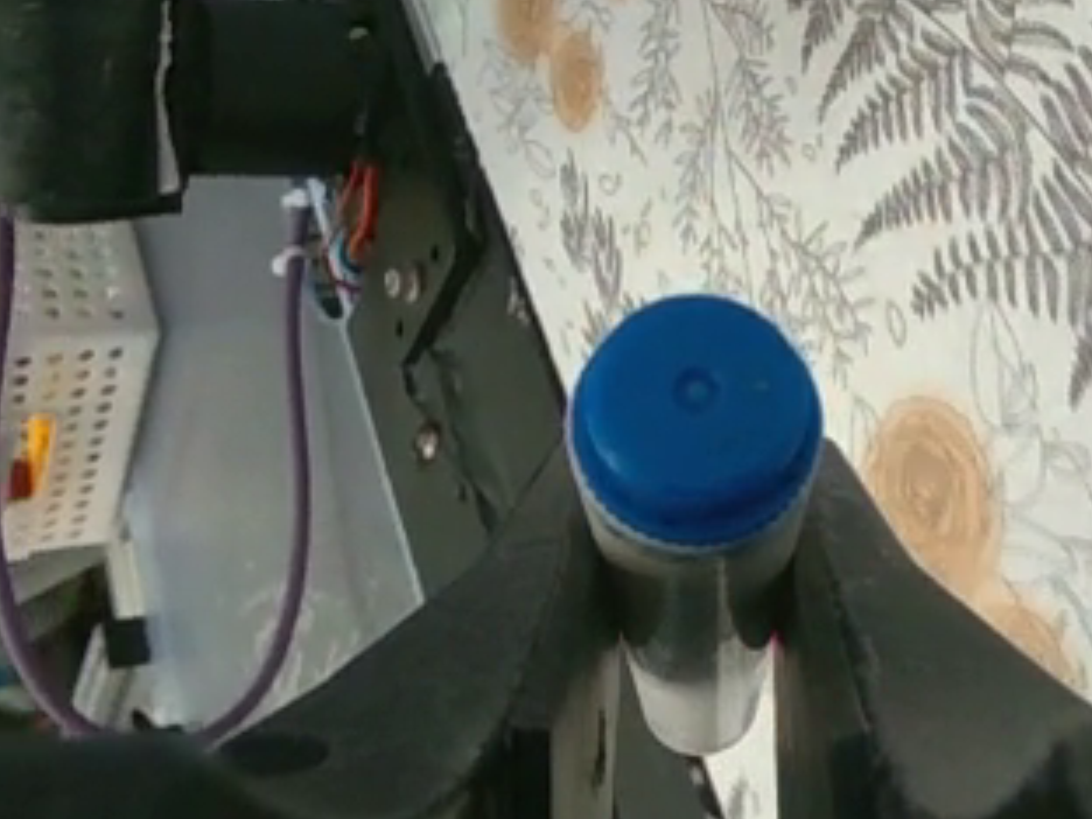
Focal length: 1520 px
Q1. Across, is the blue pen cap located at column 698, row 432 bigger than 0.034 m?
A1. No.

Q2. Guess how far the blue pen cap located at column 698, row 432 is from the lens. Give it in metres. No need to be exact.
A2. Approximately 0.10 m.

